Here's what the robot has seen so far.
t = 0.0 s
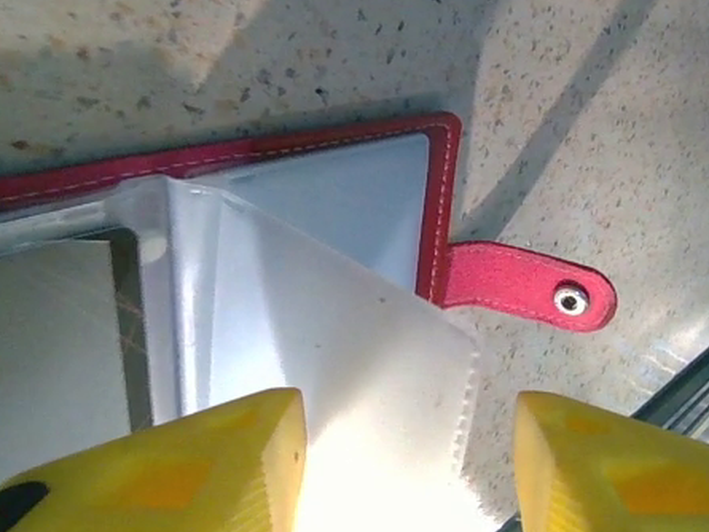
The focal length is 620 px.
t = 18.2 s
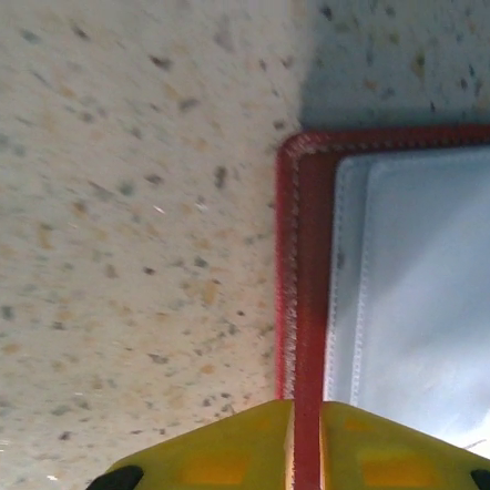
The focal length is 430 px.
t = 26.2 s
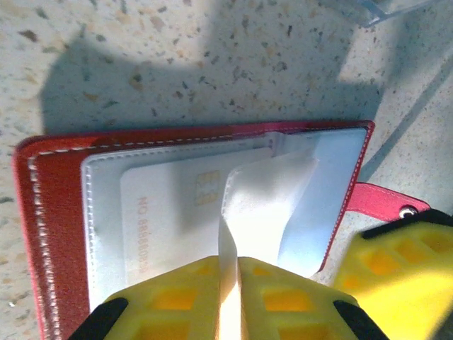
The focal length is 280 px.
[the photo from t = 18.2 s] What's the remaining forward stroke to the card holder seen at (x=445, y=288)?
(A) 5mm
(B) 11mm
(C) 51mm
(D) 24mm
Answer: D
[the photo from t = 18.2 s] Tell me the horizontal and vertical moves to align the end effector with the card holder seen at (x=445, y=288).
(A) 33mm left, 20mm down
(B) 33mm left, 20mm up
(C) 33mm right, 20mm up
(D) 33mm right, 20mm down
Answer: C
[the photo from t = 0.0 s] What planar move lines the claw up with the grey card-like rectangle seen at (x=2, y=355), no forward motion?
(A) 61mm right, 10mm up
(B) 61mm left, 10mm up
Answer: B
